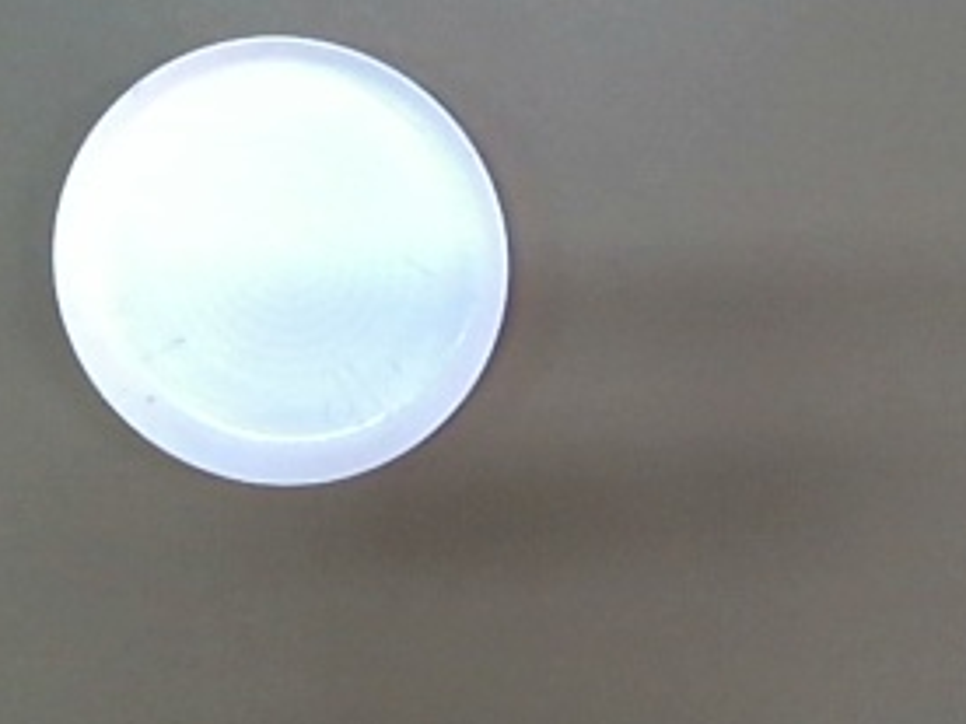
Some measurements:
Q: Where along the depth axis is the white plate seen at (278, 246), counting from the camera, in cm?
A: around 55.7 centimetres
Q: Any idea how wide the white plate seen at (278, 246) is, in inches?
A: around 7.2 inches
